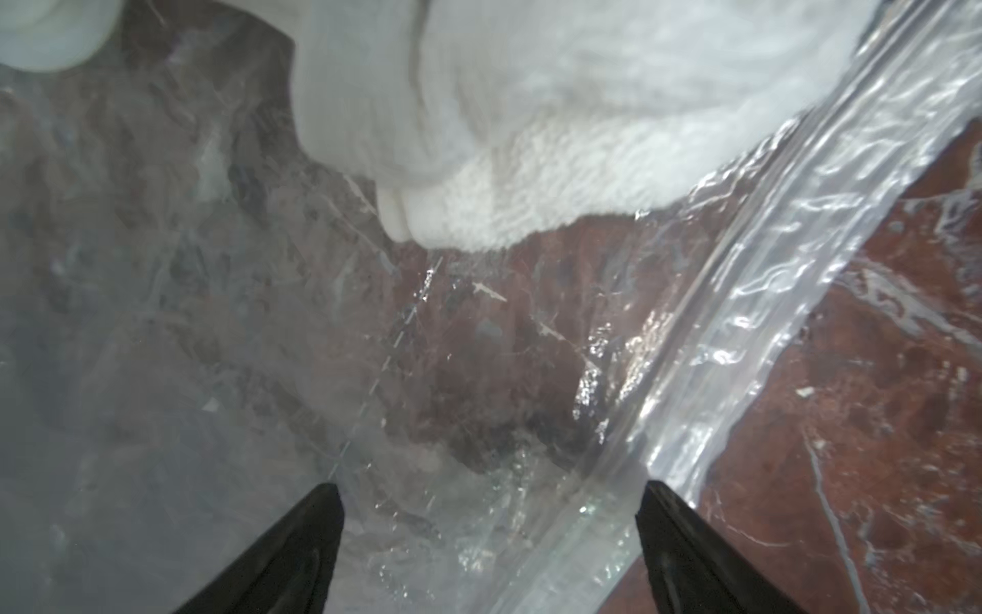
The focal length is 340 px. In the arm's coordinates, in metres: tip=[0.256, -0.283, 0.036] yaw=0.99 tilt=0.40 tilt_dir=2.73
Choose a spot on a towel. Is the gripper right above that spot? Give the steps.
Towel: pixel (531, 133)
Going straight down, the gripper lands at: (494, 454)
Offset right in the image ≈ 0.010 m
Offset up in the image ≈ 0.078 m
Image right, in the arm's axes = (cos(yaw), sin(yaw)) = (cos(0.99), sin(0.99)) = (0.549, 0.836)
Image up, in the arm's axes = (-sin(yaw), cos(yaw)) = (-0.836, 0.549)
Move = offset right · image right + offset up · image up = 0.010 · (0.549, 0.836) + 0.078 · (-0.836, 0.549) = (-0.060, 0.051) m
Goal = tip + move = (0.256, -0.283) + (-0.060, 0.051) = (0.196, -0.232) m
Distance to move = √((-0.060)² + 0.051²) = 0.079 m
Lined up (within 0.02 m)? 0.079 ≥ 0.02, so no
